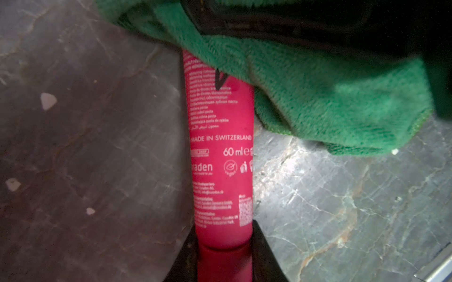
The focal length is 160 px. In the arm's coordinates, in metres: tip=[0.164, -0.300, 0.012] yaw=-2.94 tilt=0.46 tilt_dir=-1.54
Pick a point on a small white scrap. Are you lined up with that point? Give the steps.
Small white scrap: at (49, 100)
Spot straight below the gripper: (224, 229)
Offset right in the image ≈ -0.100 m
Offset up in the image ≈ 0.071 m
Image right, in the arm's axes = (cos(yaw), sin(yaw)) = (cos(-2.94), sin(-2.94)) = (-0.980, -0.200)
Image up, in the arm's axes = (-sin(yaw), cos(yaw)) = (0.200, -0.980)
Move = offset right × image right + offset up × image up = -0.100 × (-0.980, -0.200) + 0.071 × (0.200, -0.980) = (0.112, -0.050) m
New position = tip + move = (0.164, -0.300) + (0.112, -0.050) = (0.276, -0.350) m
Length of the move = √(0.112² + (-0.050)²) = 0.123 m
Lined up (within 0.02 m)? 0.123 ≥ 0.02, so no
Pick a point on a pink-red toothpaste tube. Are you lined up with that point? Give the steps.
Pink-red toothpaste tube: at (220, 97)
Spot straight below the gripper: (224, 229)
Offset right in the image ≈ -0.004 m
Offset up in the image ≈ 0.069 m
Image right, in the arm's axes = (cos(yaw), sin(yaw)) = (cos(-2.94), sin(-2.94)) = (-0.980, -0.200)
Image up, in the arm's axes = (-sin(yaw), cos(yaw)) = (0.200, -0.980)
Move = offset right × image right + offset up × image up = -0.004 × (-0.980, -0.200) + 0.069 × (0.200, -0.980) = (0.018, -0.067) m
New position = tip + move = (0.164, -0.300) + (0.018, -0.067) = (0.182, -0.367) m
Length of the move = √(0.018² + (-0.067)²) = 0.069 m
Lined up (within 0.02 m)? 0.069 ≥ 0.02, so no
